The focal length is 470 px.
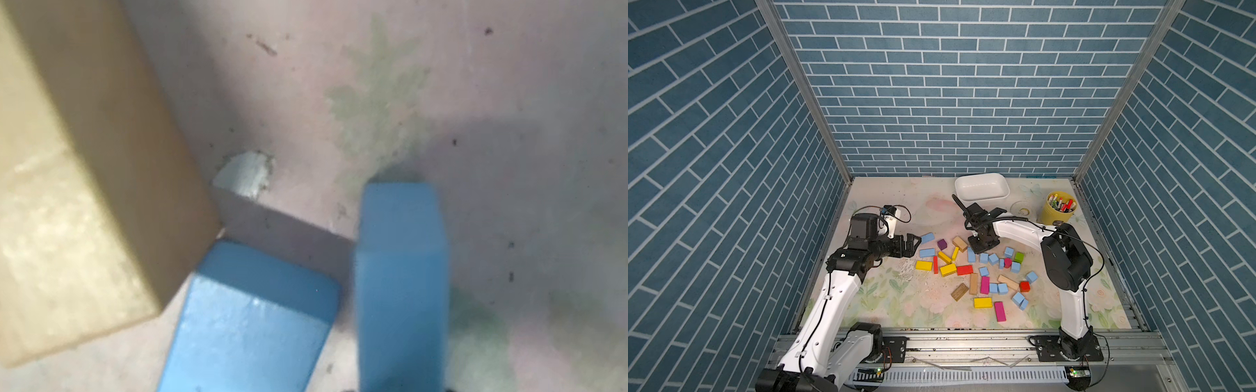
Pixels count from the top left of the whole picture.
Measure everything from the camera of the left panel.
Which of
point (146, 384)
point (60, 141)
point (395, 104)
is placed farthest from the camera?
point (146, 384)

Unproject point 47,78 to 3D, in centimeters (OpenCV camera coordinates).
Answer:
(-3.7, -1.6, 7.3)

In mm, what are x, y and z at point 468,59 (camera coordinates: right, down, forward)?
(31, -26, 89)

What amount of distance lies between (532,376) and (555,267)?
0.028m

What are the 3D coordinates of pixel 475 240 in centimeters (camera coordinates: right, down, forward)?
(3.7, 0.9, 10.2)

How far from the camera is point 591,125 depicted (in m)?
0.089

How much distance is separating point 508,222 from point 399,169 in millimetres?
27

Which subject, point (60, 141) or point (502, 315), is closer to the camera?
point (60, 141)

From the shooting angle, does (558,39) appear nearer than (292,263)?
Yes

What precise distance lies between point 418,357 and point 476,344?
4.1cm

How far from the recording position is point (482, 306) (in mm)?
107

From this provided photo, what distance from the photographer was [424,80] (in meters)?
0.091

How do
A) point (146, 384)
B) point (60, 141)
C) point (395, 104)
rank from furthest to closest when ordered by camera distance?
point (146, 384) > point (395, 104) > point (60, 141)

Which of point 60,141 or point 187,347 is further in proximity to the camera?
point 187,347

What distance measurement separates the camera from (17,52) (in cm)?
7.0

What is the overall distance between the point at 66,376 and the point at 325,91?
92 mm

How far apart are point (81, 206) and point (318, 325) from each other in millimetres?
46

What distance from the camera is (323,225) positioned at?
106 mm

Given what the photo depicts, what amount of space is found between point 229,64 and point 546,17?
6.3 cm

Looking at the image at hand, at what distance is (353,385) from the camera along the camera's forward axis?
120 millimetres

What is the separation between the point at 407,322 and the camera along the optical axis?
7.6 centimetres

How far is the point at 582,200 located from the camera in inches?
3.75

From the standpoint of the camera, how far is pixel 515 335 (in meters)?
0.109
